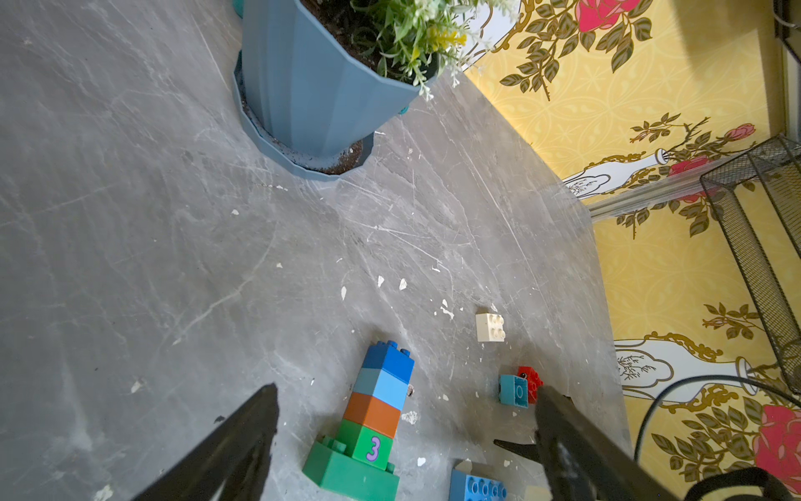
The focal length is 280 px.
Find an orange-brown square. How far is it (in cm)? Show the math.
Pixel: (374, 414)
Opposite edges: (348, 403), (397, 424)
Size in the image = √((397 - 348)² + (424 - 403)²) = 53 px
Real size ≈ 4.2 cm
Distance from the camera = focal length × real size / size in the image = 280 × 4.2 / 53 = 22.2 cm
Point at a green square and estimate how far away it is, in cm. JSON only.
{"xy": [368, 445], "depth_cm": 20.1}
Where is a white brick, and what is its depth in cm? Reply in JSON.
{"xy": [489, 326], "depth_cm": 35.0}
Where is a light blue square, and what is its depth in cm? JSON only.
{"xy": [384, 385], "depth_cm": 22.3}
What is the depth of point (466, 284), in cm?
37.3
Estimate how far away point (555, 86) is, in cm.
57.7
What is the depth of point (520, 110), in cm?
62.9
